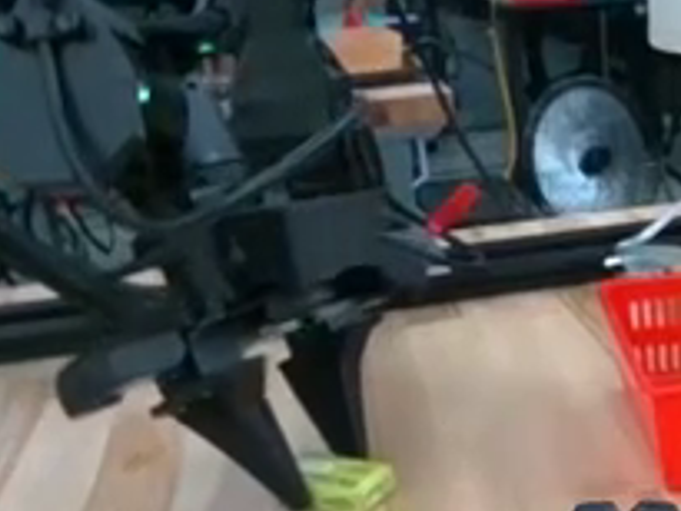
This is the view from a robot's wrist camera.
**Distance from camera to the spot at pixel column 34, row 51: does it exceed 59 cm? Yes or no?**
no

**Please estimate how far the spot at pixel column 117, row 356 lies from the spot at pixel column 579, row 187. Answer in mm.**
3258

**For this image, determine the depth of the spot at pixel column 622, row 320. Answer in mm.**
582

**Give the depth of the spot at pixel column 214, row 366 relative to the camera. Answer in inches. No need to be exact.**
18

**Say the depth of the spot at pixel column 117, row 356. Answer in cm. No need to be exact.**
44

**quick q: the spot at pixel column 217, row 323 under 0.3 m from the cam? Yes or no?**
no

